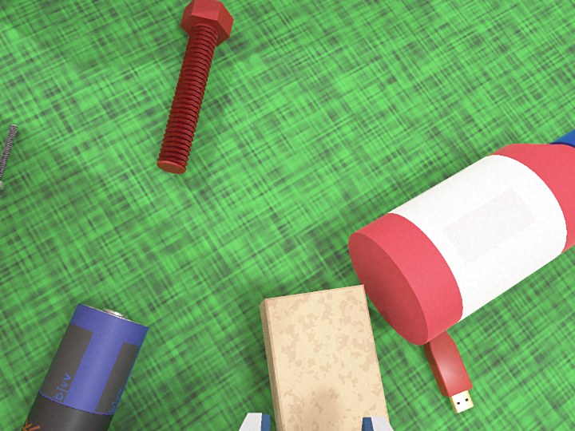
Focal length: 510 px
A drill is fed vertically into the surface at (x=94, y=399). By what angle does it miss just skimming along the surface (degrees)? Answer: 57
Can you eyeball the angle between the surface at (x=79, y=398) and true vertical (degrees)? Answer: 77
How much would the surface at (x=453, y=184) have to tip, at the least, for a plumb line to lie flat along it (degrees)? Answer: 31
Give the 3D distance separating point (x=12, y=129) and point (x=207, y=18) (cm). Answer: 9.0
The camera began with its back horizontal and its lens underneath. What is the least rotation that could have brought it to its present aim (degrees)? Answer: 16
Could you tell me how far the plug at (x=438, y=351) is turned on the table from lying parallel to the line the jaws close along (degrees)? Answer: 69
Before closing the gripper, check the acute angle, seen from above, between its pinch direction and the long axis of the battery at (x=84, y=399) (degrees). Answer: 73
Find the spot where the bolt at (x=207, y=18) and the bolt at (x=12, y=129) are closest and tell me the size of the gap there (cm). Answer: 5.8
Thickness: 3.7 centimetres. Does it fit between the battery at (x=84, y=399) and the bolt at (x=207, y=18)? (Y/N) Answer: Y.
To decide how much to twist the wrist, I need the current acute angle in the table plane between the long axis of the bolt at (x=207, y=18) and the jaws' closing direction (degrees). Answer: 82
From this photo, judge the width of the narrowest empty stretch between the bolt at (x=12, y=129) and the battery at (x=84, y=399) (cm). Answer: 5.8
